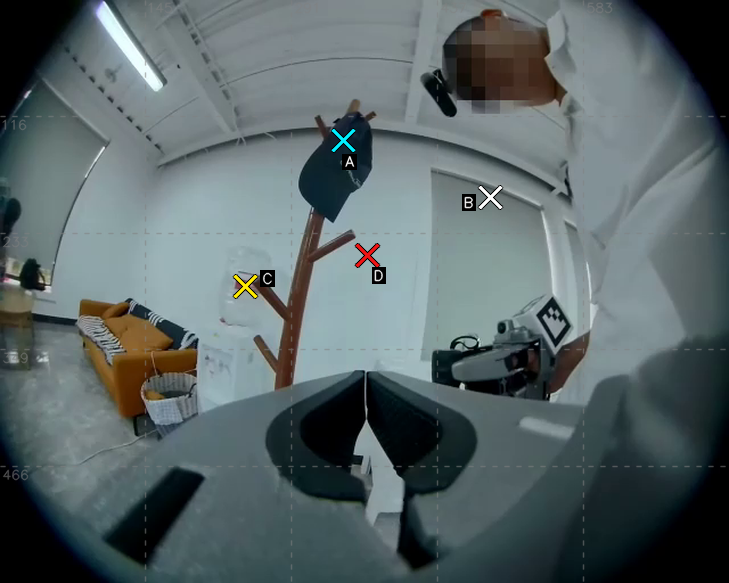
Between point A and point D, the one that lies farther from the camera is point D.
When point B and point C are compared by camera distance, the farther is point B.
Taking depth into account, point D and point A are 34.6 inches apart.
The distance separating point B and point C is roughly 90.1 inches.
